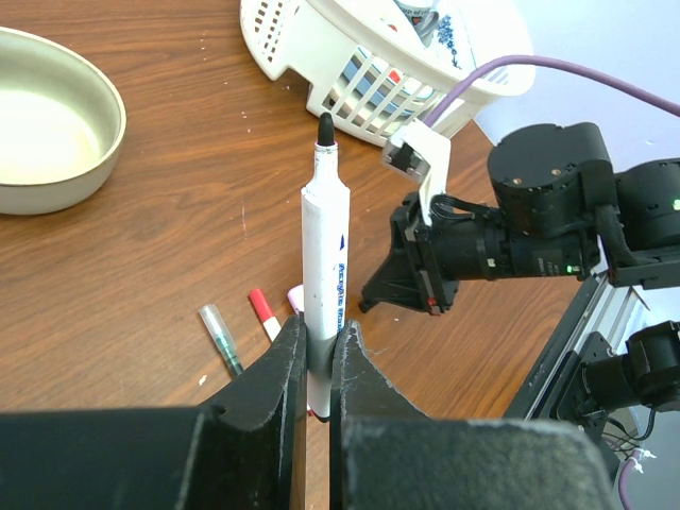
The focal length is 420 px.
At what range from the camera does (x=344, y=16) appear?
40.2 centimetres

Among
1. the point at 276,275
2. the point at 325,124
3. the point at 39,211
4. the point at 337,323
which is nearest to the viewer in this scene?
the point at 325,124

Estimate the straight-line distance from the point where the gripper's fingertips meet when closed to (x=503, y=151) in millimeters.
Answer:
190

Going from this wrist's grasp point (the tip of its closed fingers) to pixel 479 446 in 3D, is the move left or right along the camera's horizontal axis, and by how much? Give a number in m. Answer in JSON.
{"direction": "right", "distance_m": 0.018}

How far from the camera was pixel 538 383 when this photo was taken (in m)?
0.523

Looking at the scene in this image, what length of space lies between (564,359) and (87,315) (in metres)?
0.565

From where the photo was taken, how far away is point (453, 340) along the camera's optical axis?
484 millimetres

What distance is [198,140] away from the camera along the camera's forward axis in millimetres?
430

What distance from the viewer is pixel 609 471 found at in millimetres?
497

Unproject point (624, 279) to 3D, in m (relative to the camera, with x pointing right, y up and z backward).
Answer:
(0.190, -0.015, -0.280)

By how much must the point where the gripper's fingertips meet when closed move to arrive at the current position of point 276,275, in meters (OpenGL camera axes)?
(-0.060, 0.008, -0.257)

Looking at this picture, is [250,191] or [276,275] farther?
[250,191]

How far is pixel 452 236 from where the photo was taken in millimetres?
337

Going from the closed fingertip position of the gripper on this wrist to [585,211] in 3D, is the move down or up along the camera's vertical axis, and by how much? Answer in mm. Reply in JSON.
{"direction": "up", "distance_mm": 55}

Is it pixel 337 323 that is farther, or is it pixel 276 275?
pixel 276 275

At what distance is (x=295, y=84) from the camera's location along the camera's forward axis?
1.796ft

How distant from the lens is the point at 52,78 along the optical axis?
342 mm

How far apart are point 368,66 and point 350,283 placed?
237mm

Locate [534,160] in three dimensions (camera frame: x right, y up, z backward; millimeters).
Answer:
(117, 61, -257)

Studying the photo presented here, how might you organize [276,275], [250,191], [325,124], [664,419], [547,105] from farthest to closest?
[547,105], [664,419], [250,191], [276,275], [325,124]

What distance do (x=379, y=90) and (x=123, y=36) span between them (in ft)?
0.940

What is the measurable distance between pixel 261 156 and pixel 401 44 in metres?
0.187

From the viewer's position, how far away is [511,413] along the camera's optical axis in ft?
1.566

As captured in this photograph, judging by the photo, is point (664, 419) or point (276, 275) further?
point (664, 419)

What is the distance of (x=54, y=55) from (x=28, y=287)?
7.36 inches

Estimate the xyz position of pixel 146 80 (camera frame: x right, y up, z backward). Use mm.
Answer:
(-211, 187, -431)

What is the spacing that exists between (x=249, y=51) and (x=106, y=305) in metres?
0.375
